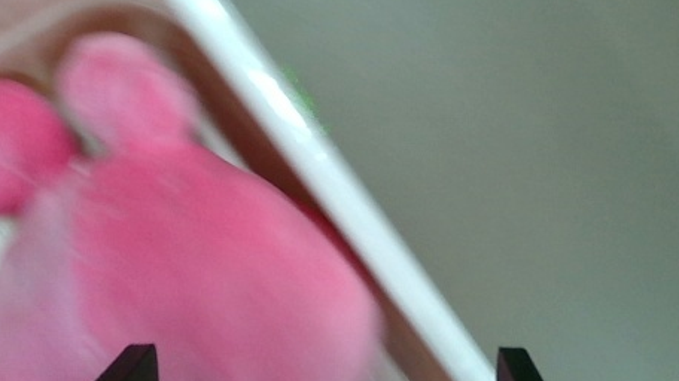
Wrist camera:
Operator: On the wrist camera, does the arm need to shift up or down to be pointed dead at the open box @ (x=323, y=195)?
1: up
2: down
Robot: 1
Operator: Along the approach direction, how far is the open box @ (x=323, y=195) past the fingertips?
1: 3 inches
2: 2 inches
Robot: 2
